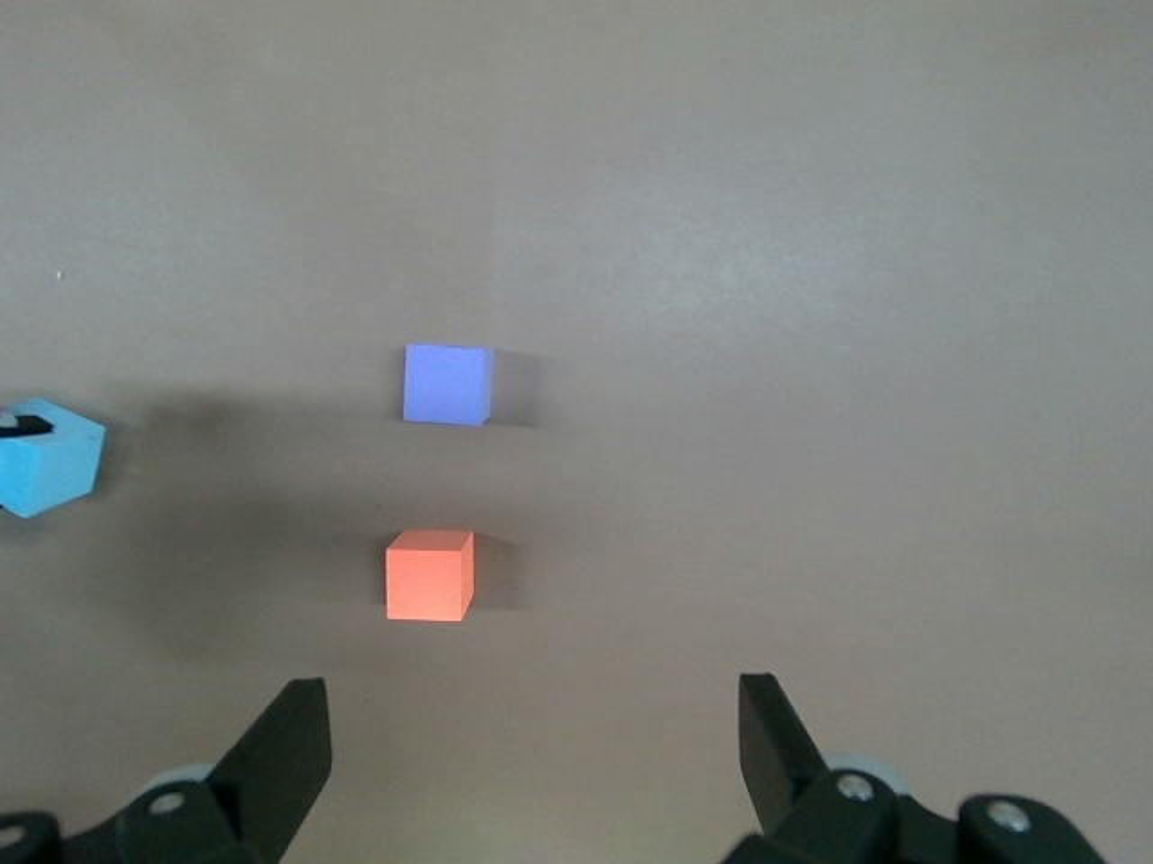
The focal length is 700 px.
Q: If the orange block at (426,562) had been mistakenly moved to exactly where the blue block at (45,468) is, which way would it need to go back in the image, right or left?
A: Right.
Q: If the image is cropped to the columns between its right edge and the orange block at (426,562)'s center, is the blue block at (45,468)'s center inside the crop?
A: No.
